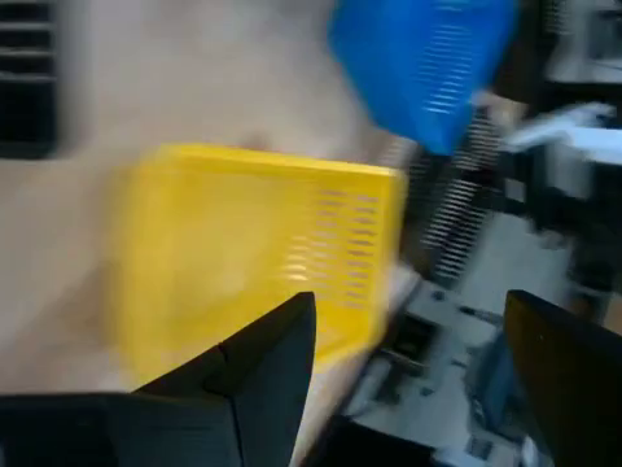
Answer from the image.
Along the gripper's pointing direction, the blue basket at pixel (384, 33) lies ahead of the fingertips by 17 cm.
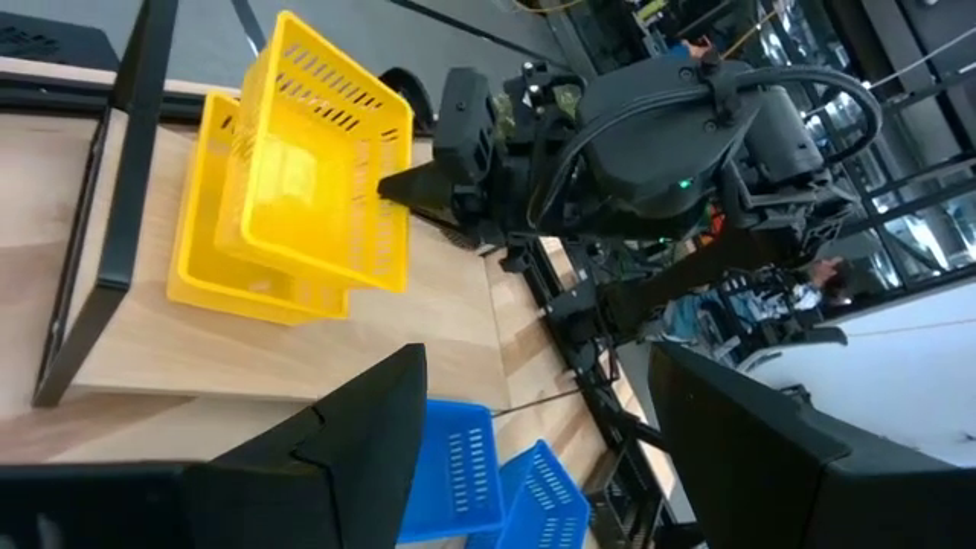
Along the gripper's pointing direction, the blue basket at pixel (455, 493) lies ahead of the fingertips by 29 cm.
